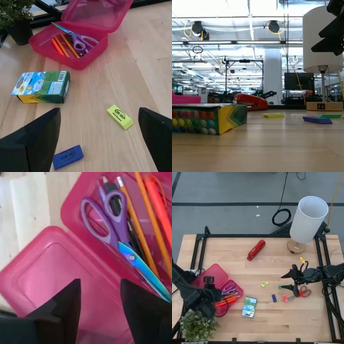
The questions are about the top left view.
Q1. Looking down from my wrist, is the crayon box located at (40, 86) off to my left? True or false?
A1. True

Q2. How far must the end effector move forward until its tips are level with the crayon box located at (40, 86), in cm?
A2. 21.3 cm

